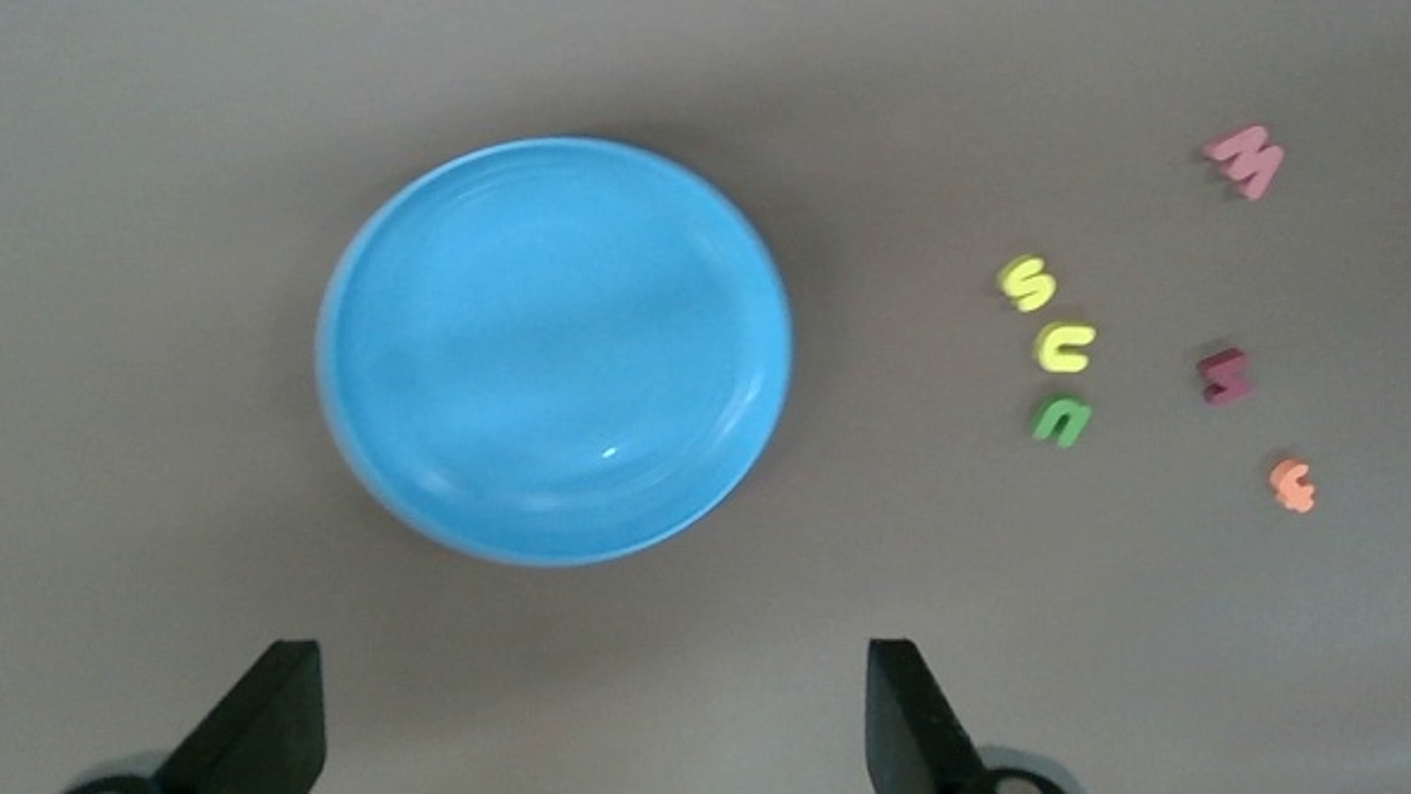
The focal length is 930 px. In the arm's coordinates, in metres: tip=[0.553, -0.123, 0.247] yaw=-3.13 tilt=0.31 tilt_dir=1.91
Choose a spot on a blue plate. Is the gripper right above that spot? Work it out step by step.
Blue plate: at (558, 349)
Spot straight below the gripper: (570, 241)
Gap right in the image ≈ -0.008 m
Gap up in the image ≈ -0.049 m
Image right, in the arm's axes = (cos(yaw), sin(yaw)) = (cos(-3.13), sin(-3.13)) = (-1.000, -0.012)
Image up, in the arm's axes = (-sin(yaw), cos(yaw)) = (0.012, -1.000)
Move = gap right × image right + gap up × image up = -0.008 × (-1.000, -0.012) + (-0.049) × (0.012, -1.000) = (0.007, 0.049) m
New position = tip + move = (0.553, -0.123) + (0.007, 0.049) = (0.560, -0.074) m
Length of the move = √(0.007² + 0.049²) = 0.049 m
Lined up (within 0.02 m)? 0.049 ≥ 0.02, so no
